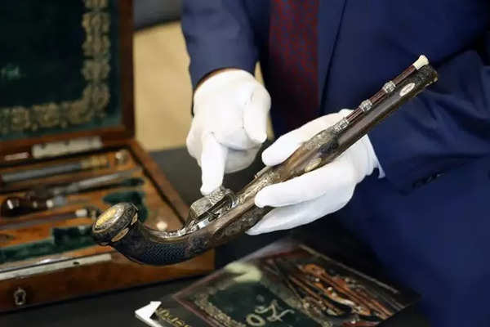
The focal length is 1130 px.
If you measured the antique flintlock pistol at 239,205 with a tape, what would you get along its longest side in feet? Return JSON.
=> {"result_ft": 1.3}
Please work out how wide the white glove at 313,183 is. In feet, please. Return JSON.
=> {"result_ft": 0.3}
